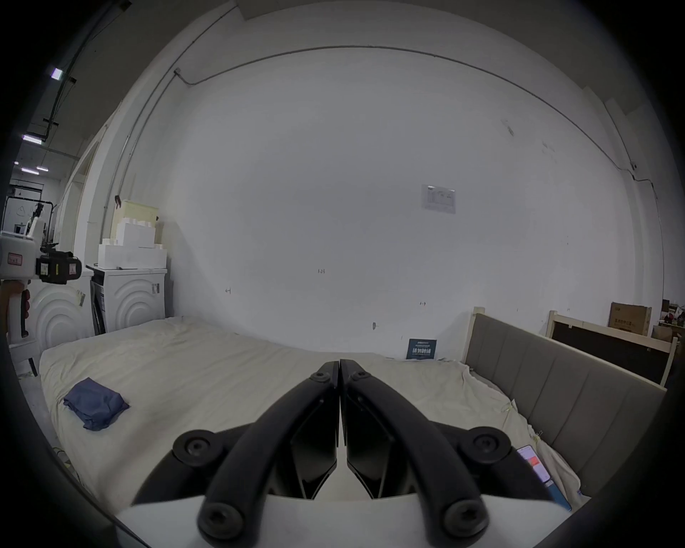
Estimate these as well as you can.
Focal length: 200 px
Roughly how far is point column 168, row 320 from point column 318, row 165 in the actual scene?
=> 1.460 m
Please compute the straight-line distance between point column 408, row 221 and point column 439, row 176.
=> 0.387 m
Which is closer: point column 177, row 200, point column 408, row 221?
=> point column 408, row 221
what is the distance from camera to point column 234, row 165 minus the distance to point column 168, row 320
=> 0.206 m
Along the viewing direction, how far away is point column 318, row 165?
=> 1.171 m
